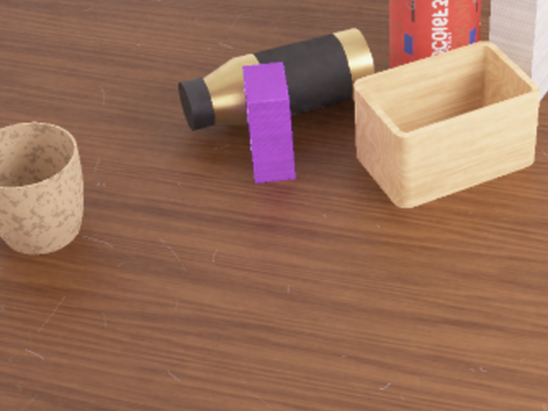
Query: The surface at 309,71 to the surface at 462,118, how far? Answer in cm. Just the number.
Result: 11
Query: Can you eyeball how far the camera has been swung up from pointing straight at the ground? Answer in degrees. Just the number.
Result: 50
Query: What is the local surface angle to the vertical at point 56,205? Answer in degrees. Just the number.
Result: 4
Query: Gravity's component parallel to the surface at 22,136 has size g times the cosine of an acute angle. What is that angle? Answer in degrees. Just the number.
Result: 1
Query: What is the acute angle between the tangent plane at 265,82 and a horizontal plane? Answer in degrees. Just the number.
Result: 0
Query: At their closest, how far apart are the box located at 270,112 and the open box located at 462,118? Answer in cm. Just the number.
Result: 4
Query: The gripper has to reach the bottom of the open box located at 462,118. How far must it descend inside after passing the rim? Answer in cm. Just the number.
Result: 5
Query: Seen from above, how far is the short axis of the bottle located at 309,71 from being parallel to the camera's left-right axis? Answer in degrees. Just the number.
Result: 74
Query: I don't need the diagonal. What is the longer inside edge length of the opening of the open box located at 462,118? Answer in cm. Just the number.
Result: 8
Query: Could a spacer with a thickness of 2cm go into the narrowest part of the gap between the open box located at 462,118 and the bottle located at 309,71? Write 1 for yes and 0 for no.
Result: 1
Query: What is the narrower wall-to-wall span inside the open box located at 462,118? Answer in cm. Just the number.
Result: 5
